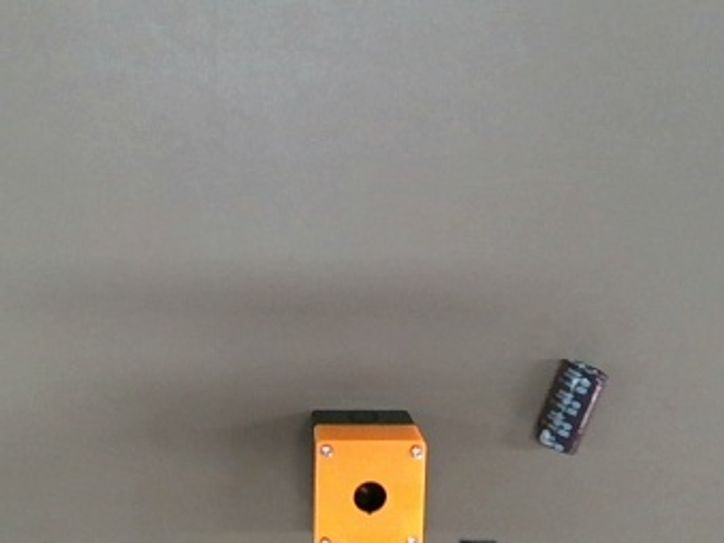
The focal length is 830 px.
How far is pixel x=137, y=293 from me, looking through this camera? Its depth is about 57 centimeters.
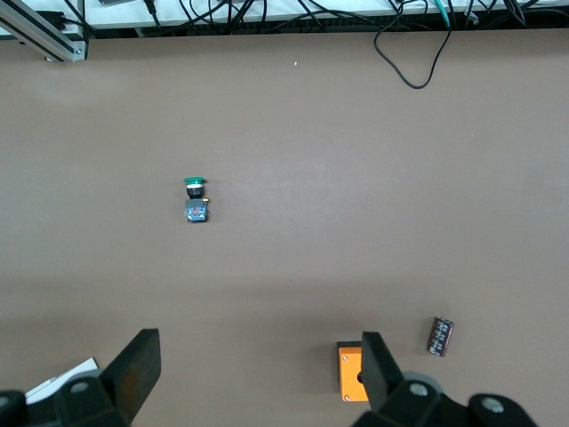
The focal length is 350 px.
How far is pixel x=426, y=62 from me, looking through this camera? Its depth is about 63 centimeters.
